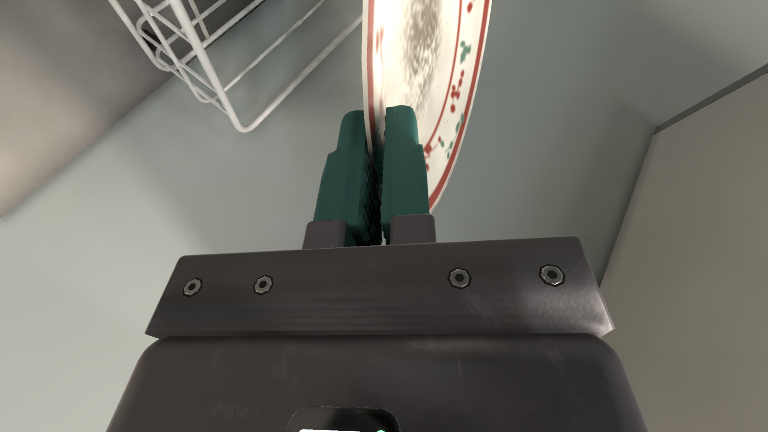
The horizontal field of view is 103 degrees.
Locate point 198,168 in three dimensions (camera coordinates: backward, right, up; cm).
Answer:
(-32.3, -19.6, 5.0)

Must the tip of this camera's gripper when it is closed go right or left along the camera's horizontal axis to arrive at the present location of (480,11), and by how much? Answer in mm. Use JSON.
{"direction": "right", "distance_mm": 68}

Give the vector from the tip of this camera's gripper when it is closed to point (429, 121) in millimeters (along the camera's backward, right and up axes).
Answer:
(-83, 31, 36)

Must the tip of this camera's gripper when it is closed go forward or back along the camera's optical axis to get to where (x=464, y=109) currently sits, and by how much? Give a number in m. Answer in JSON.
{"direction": "forward", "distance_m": 0.117}

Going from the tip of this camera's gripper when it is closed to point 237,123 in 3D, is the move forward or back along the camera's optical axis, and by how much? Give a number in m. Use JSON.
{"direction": "forward", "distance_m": 0.161}

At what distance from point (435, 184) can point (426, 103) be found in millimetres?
55

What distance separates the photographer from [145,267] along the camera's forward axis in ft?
0.943

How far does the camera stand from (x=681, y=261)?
282 millimetres

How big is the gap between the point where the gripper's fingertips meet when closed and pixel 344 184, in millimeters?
43

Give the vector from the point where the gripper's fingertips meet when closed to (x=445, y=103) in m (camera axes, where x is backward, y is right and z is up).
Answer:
(-0.095, 0.044, 0.053)

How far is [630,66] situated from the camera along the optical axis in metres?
0.478

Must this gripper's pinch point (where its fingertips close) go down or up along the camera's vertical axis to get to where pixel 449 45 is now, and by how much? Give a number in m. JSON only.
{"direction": "up", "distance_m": 0.087}

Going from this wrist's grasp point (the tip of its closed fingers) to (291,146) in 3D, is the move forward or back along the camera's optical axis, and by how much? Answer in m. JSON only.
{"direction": "forward", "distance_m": 0.219}

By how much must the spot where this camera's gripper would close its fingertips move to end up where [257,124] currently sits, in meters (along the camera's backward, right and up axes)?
(-0.191, -0.132, 0.066)

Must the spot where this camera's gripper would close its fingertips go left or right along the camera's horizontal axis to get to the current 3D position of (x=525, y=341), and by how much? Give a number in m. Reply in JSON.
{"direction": "right", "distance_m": 0.025}

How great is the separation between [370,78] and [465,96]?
0.170 metres

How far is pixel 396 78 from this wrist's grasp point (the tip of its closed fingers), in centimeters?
4.0

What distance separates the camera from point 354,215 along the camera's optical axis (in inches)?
3.36

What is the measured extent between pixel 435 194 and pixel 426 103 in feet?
0.202

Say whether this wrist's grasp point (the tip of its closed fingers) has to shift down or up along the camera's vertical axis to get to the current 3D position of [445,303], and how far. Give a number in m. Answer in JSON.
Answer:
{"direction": "down", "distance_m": 0.047}
